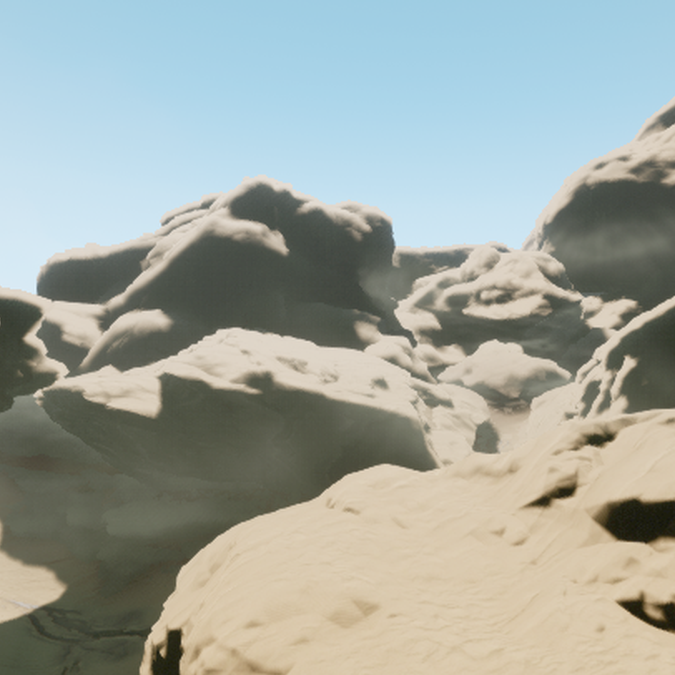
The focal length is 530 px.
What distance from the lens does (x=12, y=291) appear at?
3030cm

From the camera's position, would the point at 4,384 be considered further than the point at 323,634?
Yes

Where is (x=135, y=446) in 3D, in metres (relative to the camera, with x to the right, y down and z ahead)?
(-17.69, 9.71, 46.71)

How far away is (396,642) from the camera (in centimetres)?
1257

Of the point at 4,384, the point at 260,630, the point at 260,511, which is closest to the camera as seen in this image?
the point at 260,630

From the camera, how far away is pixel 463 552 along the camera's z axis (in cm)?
1667

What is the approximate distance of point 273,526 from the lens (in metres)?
19.6

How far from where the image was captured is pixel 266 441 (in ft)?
152

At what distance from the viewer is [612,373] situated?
47.7 m

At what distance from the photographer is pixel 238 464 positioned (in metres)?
48.0

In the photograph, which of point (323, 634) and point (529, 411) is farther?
point (529, 411)

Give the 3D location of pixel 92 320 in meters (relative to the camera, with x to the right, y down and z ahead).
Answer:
(-35.53, -2.28, 77.83)

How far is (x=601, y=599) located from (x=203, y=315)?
2740 inches

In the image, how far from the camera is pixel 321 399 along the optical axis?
4766 centimetres

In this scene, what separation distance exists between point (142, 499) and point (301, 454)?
17.4 meters

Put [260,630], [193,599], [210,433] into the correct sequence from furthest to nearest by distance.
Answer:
1. [210,433]
2. [193,599]
3. [260,630]

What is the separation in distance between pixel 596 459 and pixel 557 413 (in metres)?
43.1

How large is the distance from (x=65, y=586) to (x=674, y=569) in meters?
46.2

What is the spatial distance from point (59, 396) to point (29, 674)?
1949 cm

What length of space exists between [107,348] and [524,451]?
200 feet

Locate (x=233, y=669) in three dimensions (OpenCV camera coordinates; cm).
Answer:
(-241, 776, 1221)

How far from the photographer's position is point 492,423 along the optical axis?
7111 cm
